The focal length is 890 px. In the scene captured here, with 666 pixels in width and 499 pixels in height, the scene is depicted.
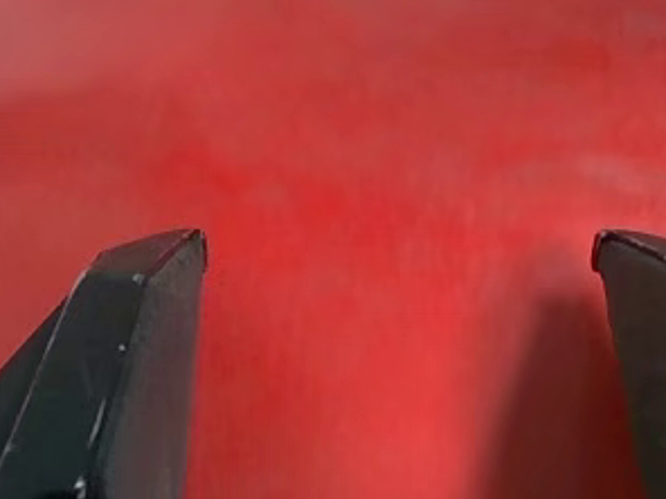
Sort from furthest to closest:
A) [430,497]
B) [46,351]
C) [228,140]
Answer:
[228,140], [430,497], [46,351]

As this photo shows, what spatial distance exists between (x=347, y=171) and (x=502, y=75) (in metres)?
0.031

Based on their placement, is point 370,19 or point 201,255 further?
point 370,19

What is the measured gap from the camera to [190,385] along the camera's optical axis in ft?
0.311

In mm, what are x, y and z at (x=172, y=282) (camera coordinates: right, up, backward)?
(-15, -3, -83)

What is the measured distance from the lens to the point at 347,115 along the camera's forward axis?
0.131 meters

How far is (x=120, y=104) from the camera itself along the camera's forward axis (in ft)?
0.438

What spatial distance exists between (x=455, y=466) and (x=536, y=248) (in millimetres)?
32

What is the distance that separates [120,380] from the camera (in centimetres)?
6.8

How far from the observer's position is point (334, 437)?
0.100 metres

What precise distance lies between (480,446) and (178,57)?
3.04 inches

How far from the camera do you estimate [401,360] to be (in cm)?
10.6

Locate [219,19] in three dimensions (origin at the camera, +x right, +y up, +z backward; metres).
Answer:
(-0.019, 0.038, -0.144)

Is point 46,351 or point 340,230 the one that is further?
point 340,230

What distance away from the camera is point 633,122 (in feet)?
0.421

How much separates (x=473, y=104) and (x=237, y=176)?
0.037m

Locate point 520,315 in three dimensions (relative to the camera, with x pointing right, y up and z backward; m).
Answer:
(0.023, -0.008, -0.110)

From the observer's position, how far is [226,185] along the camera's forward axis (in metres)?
0.122

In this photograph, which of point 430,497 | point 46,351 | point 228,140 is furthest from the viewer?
point 228,140

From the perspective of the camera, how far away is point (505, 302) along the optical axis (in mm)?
111
